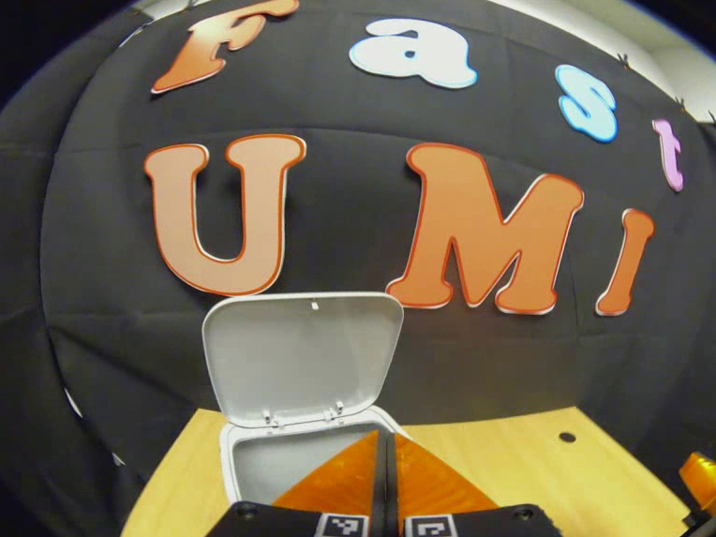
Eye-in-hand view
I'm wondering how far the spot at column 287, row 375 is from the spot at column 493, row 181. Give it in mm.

466

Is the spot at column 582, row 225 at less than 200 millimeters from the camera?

no

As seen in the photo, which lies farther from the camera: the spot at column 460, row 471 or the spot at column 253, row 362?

spot at column 460, row 471

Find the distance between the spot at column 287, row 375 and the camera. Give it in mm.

302

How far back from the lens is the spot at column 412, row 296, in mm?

511

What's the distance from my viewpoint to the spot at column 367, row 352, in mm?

331

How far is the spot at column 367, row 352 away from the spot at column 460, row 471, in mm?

486

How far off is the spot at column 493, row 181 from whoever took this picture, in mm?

466

